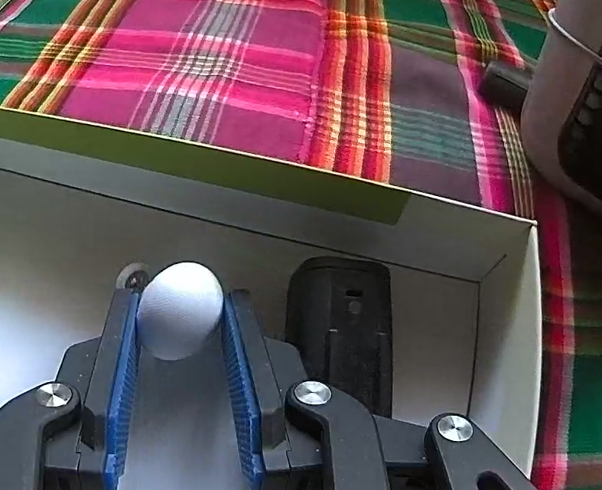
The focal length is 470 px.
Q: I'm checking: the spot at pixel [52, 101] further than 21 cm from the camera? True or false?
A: false
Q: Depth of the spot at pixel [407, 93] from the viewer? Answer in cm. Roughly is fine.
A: 19 cm
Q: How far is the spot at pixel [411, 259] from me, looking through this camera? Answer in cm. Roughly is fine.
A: 14 cm
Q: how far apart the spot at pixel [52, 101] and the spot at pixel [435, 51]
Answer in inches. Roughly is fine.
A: 7 in
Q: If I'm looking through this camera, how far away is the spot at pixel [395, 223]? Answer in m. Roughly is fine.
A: 0.13 m
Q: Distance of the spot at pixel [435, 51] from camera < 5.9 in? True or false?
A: false
